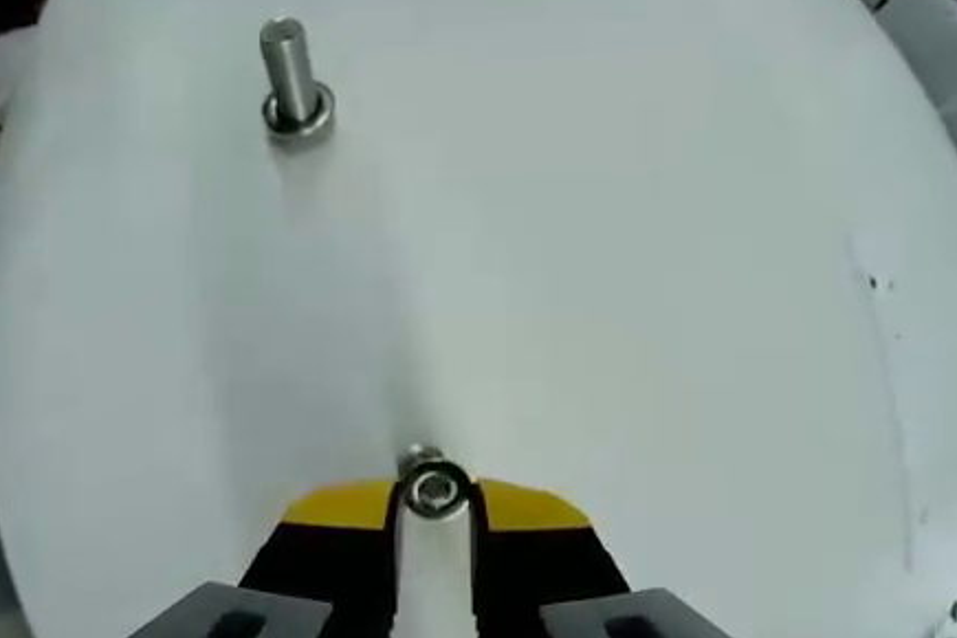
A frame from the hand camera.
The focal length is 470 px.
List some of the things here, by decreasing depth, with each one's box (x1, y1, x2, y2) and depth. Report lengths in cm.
silver metal bolt: [260, 18, 334, 145], 19.5 cm
silver metal bolt: [398, 444, 469, 519], 12.2 cm

